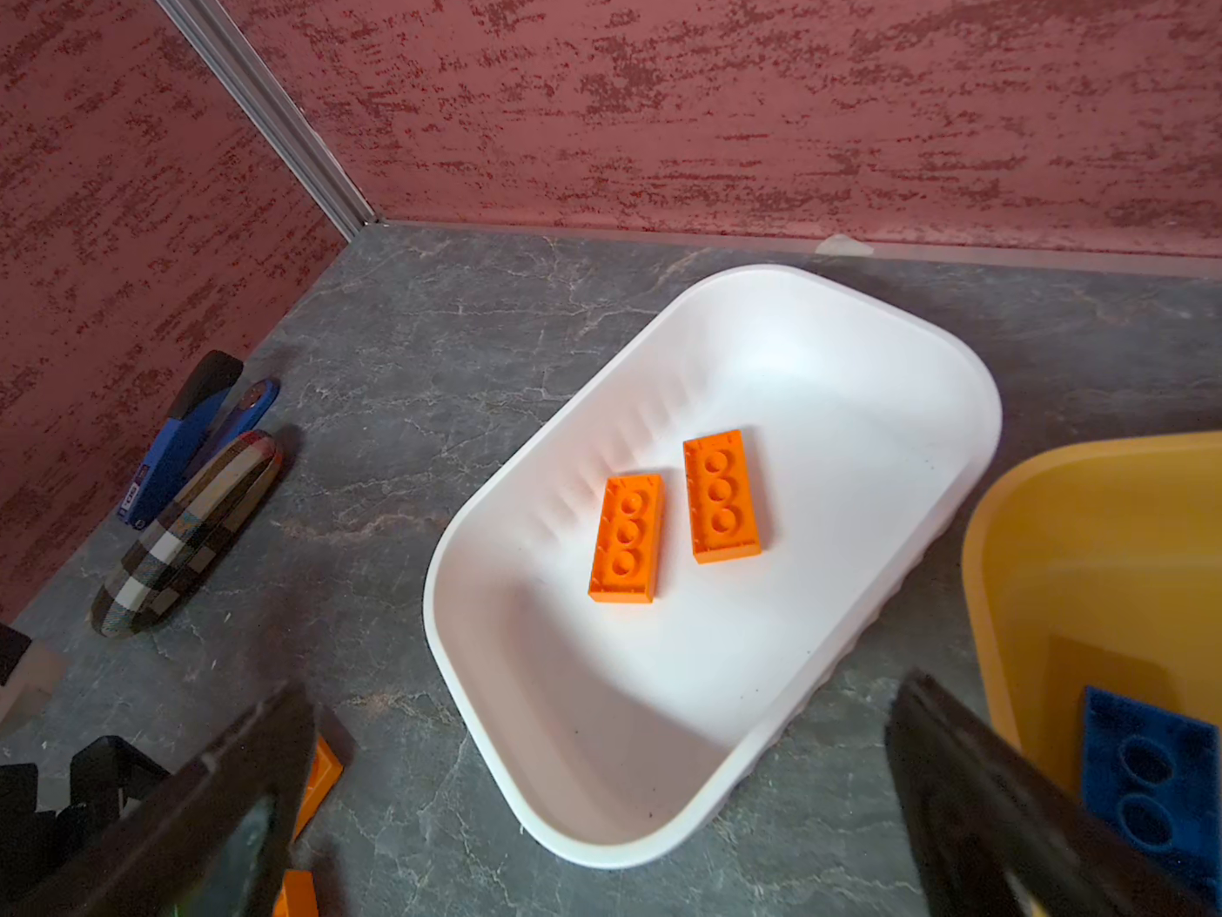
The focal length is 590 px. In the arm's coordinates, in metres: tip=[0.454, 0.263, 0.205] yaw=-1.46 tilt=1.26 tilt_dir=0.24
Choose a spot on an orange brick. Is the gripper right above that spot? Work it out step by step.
Orange brick: pixel (628, 534)
Spot straight below the gripper: (776, 867)
Offset right in the picture: about -0.045 m
Offset up in the picture: about 0.133 m
Picture right, in the arm's axes = (cos(yaw), sin(yaw)) = (cos(-1.46), sin(-1.46)) = (0.111, -0.994)
Picture up, in the arm's axes = (-sin(yaw), cos(yaw)) = (0.994, 0.111)
Move = offset right * picture right + offset up * picture up = -0.045 * (0.111, -0.994) + 0.133 * (0.994, 0.111) = (0.127, 0.059) m
Goal = tip + move = (0.454, 0.263) + (0.127, 0.059) = (0.581, 0.322) m
Length of the move = sqrt(0.127^2 + 0.059^2) = 0.140 m
Lined up (within 0.02 m)? 0.140 >= 0.02, so no
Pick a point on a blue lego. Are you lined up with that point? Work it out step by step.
Blue lego: pixel (1151, 792)
Spot straight below the gripper: (776, 867)
Offset right in the picture: about 0.120 m
Offset up in the picture: about 0.010 m
Picture right, in the arm's axes = (cos(yaw), sin(yaw)) = (cos(-1.46), sin(-1.46)) = (0.111, -0.994)
Picture up, in the arm's axes = (-sin(yaw), cos(yaw)) = (0.994, 0.111)
Move = offset right * picture right + offset up * picture up = 0.120 * (0.111, -0.994) + 0.010 * (0.994, 0.111) = (0.023, -0.118) m
Goal = tip + move = (0.454, 0.263) + (0.023, -0.118) = (0.477, 0.145) m
Length of the move = sqrt(0.023^2 + (-0.118)^2) = 0.120 m
Lined up (within 0.02 m)? 0.120 >= 0.02, so no
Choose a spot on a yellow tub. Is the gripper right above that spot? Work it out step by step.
Yellow tub: pixel (1208, 574)
Spot straight below the gripper: (776, 867)
Offset right in the picture: about 0.176 m
Offset up in the picture: about 0.071 m
Picture right, in the arm's axes = (cos(yaw), sin(yaw)) = (cos(-1.46), sin(-1.46)) = (0.111, -0.994)
Picture up, in the arm's axes = (-sin(yaw), cos(yaw)) = (0.994, 0.111)
Move = offset right * picture right + offset up * picture up = 0.176 * (0.111, -0.994) + 0.071 * (0.994, 0.111) = (0.090, -0.167) m
Goal = tip + move = (0.454, 0.263) + (0.090, -0.167) = (0.544, 0.096) m
Length of the move = sqrt(0.090^2 + (-0.167)^2) = 0.190 m
Lined up (within 0.02 m)? 0.190 >= 0.02, so no
